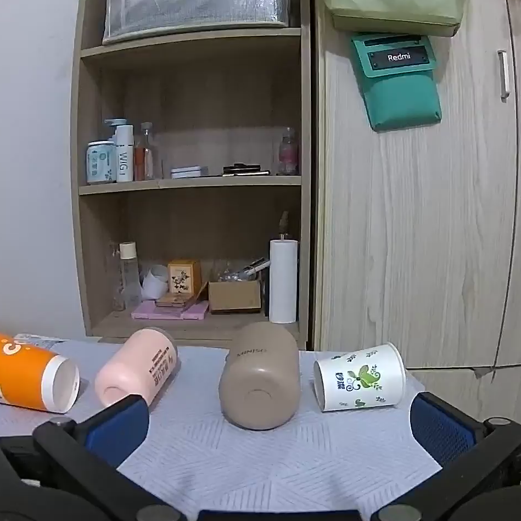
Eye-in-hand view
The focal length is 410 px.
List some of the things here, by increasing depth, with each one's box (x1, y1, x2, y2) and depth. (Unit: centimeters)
- brown cup: [219, 322, 300, 430], 34.9 cm
- pink cup: [94, 328, 178, 406], 37.8 cm
- white paper cup: [313, 343, 406, 412], 38.2 cm
- teal pouch: [351, 33, 441, 131], 58.4 cm
- white paper roll: [268, 239, 298, 323], 84.6 cm
- small cardboard box: [209, 281, 261, 311], 92.0 cm
- white paper cup: [142, 265, 169, 300], 98.5 cm
- small cardboard box: [167, 260, 201, 296], 98.5 cm

